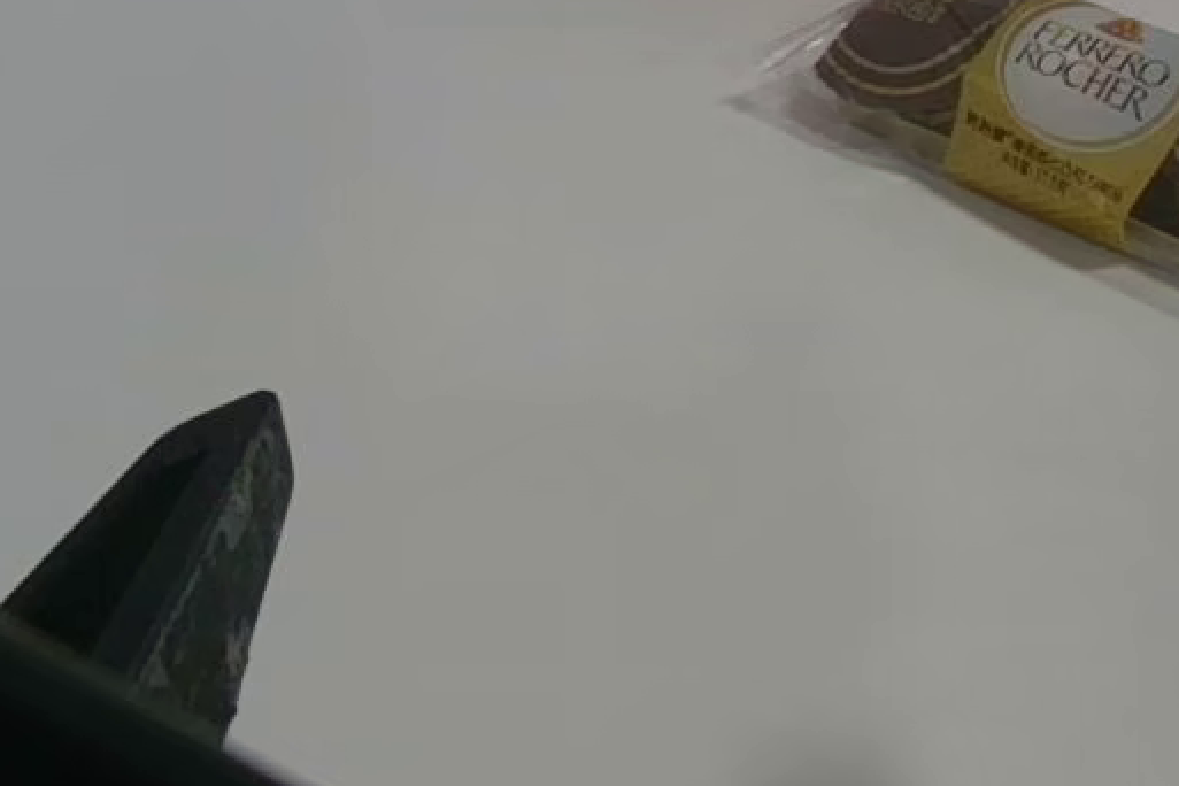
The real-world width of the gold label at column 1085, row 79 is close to 1.6 inches.
